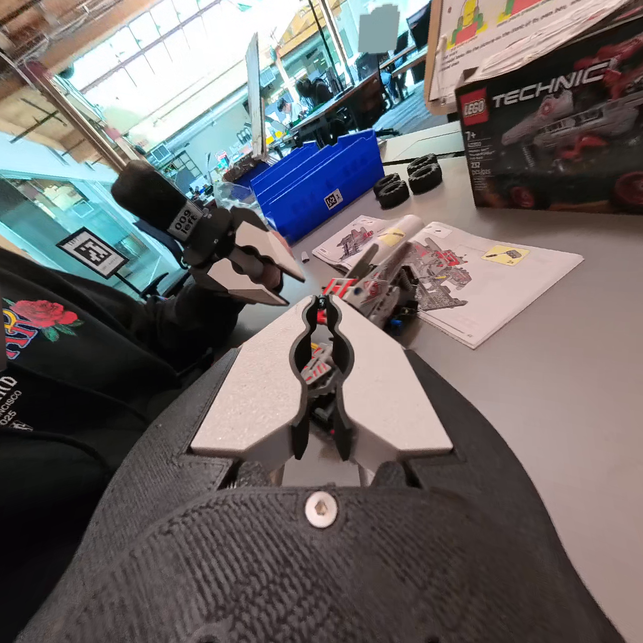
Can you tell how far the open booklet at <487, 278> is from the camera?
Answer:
27.2 centimetres or so.
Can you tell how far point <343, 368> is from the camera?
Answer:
10.3 centimetres or so.
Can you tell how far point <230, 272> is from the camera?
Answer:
26.5 centimetres or so.
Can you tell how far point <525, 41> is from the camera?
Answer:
26.7 centimetres or so.
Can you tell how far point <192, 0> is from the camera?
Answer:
427.7 centimetres or so.
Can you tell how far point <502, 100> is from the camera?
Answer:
26.1 centimetres or so.
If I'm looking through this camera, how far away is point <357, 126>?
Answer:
That's 335.8 centimetres.
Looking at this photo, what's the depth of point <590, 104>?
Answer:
It's 21.4 centimetres away.
